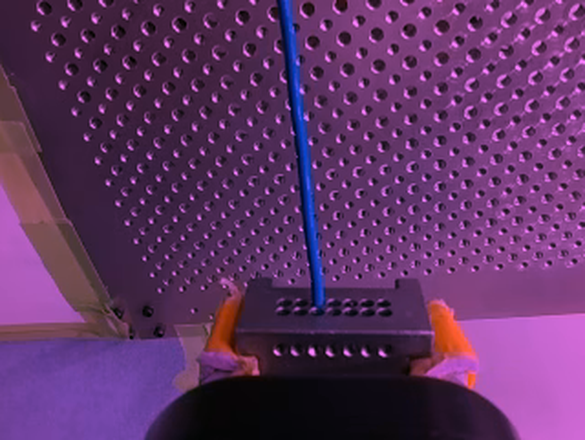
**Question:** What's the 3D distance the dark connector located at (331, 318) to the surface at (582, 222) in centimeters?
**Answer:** 38.5 cm.

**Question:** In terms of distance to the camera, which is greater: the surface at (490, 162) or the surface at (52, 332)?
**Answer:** The surface at (52, 332).

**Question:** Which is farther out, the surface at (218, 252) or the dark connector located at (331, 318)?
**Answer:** The surface at (218, 252).

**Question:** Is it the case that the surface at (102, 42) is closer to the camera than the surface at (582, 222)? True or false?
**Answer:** True.

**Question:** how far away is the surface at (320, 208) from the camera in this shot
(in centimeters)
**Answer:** 43.5 cm.

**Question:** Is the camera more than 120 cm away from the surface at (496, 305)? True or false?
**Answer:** False.

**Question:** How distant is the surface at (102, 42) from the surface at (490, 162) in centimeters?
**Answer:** 27.5 cm.

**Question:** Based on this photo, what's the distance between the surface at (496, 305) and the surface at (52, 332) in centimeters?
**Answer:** 43.7 cm.

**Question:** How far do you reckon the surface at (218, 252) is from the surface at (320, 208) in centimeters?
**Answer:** 10.0 cm.

